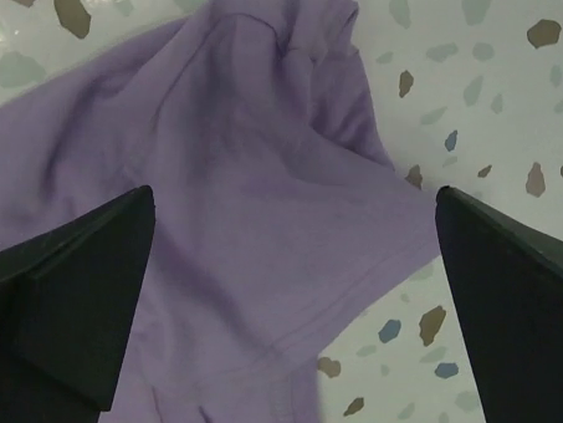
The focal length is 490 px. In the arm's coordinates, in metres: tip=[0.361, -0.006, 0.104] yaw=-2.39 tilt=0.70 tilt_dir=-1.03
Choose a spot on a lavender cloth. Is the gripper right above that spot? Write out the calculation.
Lavender cloth: at (234, 108)
Going straight down, the gripper lands at: (265, 145)
Offset right in the image ≈ -0.015 m
Offset up in the image ≈ 0.018 m
Image right, in the arm's axes = (cos(yaw), sin(yaw)) = (cos(-2.39), sin(-2.39)) = (-0.731, -0.683)
Image up, in the arm's axes = (-sin(yaw), cos(yaw)) = (0.683, -0.731)
Move = offset right × image right + offset up × image up = -0.015 × (-0.731, -0.683) + 0.018 × (0.683, -0.731) = (0.023, -0.003) m
New position = tip + move = (0.361, -0.006) + (0.023, -0.003) = (0.384, -0.009) m
Distance to move = √(0.023² + (-0.003)²) = 0.023 m
Lined up (within 0.02 m)? 0.023 ≥ 0.02, so no
